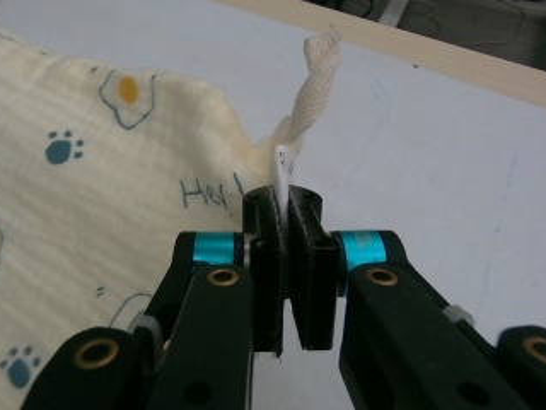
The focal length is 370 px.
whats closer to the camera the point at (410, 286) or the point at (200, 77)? The point at (410, 286)
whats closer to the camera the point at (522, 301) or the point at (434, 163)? The point at (522, 301)
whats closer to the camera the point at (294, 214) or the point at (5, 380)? The point at (294, 214)
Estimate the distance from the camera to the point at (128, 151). Approx. 4.7 inches
